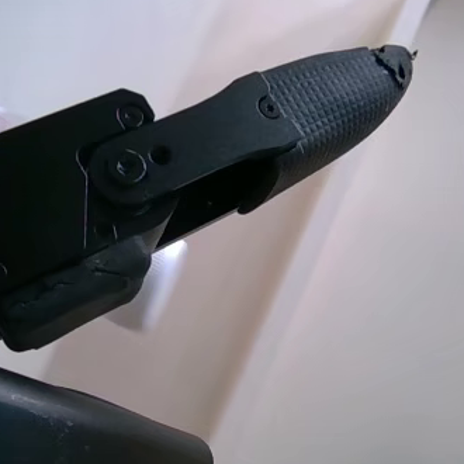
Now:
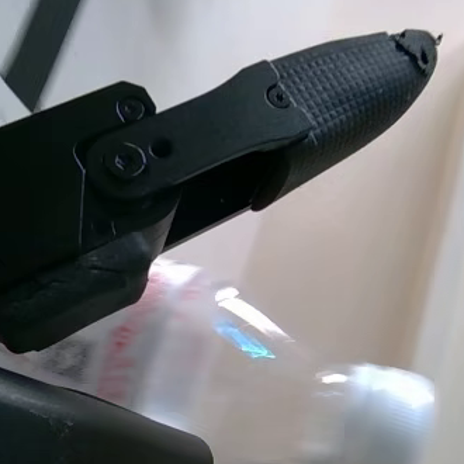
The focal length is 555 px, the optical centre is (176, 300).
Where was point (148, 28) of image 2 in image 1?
out of view
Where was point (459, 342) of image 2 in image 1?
[322, 269]
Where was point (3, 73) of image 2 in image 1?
out of view
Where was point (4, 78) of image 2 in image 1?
out of view
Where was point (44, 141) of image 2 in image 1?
on the gripper
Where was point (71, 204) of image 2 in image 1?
on the gripper
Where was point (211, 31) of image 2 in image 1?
out of view
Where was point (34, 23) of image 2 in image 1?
out of view
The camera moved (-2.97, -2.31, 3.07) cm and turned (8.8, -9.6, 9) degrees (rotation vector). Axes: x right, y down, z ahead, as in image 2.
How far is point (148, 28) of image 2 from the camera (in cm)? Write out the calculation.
Match in image 1: out of view, so can't triangulate
Depth ≈ 33.1 cm
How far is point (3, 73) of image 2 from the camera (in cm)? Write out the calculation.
Match in image 1: out of view, so can't triangulate
Depth ≈ 23.3 cm
